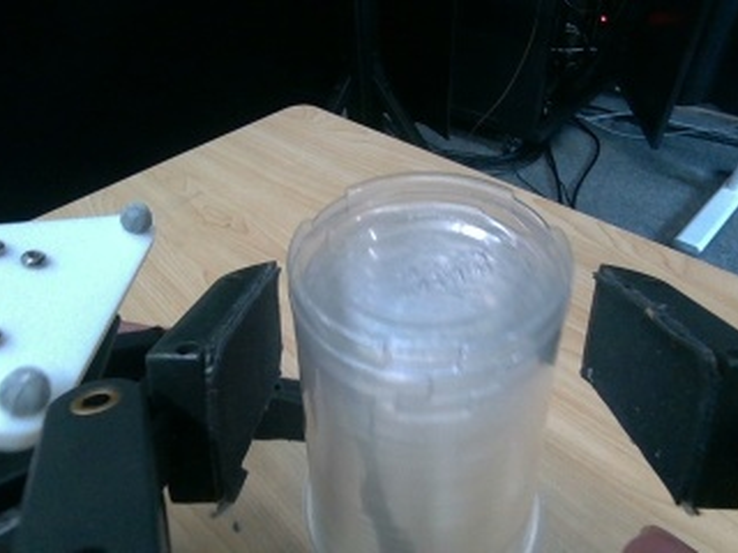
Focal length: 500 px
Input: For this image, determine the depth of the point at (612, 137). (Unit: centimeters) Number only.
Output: 172.2
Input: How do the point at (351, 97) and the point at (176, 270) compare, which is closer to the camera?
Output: point at (176, 270)
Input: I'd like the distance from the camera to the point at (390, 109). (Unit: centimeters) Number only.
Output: 148.9
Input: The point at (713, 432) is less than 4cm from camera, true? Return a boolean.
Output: false
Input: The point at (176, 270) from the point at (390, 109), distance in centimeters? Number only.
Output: 123.2
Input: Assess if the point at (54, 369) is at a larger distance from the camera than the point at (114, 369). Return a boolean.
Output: false
